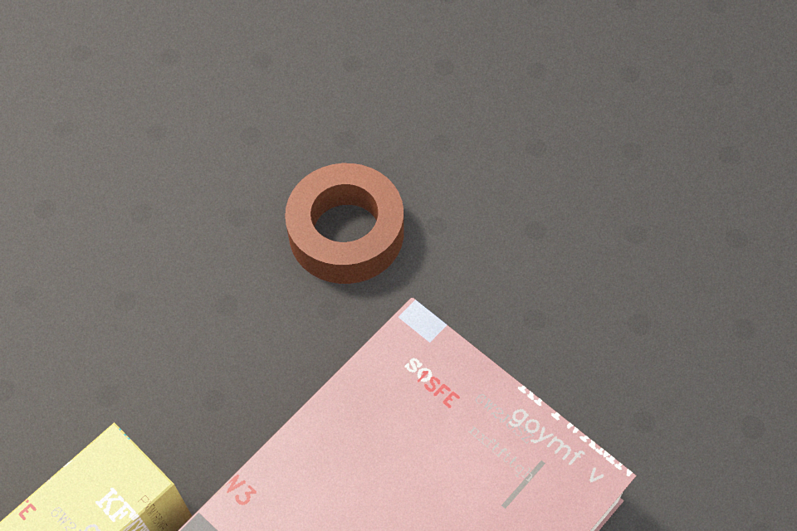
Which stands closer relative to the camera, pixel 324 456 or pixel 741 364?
pixel 324 456

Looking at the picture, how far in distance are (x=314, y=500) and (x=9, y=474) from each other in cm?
14.3

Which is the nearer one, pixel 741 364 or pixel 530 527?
pixel 530 527

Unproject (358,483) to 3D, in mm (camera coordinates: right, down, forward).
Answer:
(-16, 88, 489)

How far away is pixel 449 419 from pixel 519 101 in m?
0.195

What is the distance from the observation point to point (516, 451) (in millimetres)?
494

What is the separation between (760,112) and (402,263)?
0.202 m

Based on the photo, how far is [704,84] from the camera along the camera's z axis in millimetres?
623

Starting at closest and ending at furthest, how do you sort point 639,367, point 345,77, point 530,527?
1. point 530,527
2. point 639,367
3. point 345,77

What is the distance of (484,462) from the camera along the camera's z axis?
1.614ft

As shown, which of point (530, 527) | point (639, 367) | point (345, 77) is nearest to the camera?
point (530, 527)

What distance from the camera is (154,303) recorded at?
1.862 ft

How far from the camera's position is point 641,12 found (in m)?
0.646

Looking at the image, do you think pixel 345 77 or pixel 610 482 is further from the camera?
pixel 345 77

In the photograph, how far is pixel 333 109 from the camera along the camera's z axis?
0.619m

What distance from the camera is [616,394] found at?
0.542 m

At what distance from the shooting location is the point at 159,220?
0.589 m

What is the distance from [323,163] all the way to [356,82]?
2.08 inches

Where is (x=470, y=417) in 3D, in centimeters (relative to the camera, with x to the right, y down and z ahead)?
(3.0, 6.3, 50.1)

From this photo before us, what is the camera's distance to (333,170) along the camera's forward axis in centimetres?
57.9

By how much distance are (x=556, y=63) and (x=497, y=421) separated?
0.720 feet

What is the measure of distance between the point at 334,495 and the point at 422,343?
3.01 inches

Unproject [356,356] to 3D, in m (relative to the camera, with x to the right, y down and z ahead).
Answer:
(-0.018, 0.039, 0.515)
